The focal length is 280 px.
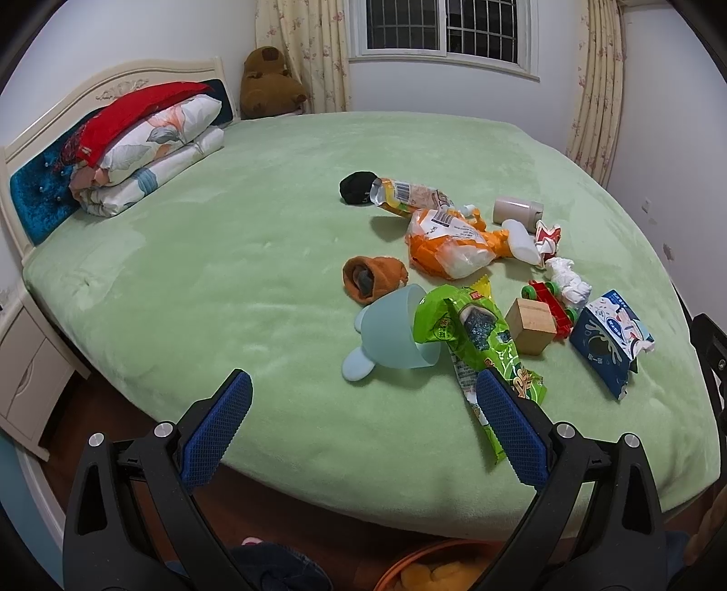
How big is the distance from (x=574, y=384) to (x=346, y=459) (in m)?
0.20

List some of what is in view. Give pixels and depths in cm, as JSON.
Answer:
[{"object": "green snack wrapper", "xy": [473, 337], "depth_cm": 17.0}, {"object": "green bed", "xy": [227, 255], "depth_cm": 35.8}, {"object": "crumpled tissue", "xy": [568, 280], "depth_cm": 23.7}, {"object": "red torn wrapper", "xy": [548, 234], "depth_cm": 30.1}, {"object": "orange bag", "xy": [448, 243], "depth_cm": 26.1}, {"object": "tipped pale blue cup", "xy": [393, 332], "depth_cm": 19.3}]

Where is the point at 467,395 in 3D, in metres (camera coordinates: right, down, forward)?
(0.075, 0.073, 0.187)

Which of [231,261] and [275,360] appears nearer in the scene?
[275,360]

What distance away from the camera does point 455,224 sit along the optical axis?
0.30 metres

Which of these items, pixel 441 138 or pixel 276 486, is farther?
pixel 441 138

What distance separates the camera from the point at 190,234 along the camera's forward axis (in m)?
0.42

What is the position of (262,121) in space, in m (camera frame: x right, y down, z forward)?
(-0.684, -1.162, 1.506)

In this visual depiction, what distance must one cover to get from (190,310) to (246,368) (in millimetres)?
122

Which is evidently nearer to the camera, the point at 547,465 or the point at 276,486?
the point at 547,465

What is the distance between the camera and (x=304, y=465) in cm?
17.7

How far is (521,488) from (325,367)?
0.18m

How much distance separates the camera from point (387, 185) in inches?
12.94

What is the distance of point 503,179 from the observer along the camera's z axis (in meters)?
0.54

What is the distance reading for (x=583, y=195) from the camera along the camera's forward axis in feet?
1.60

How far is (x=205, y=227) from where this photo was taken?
0.44m

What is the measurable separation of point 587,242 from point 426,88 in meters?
2.05

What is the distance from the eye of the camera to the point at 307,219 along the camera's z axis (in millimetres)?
415
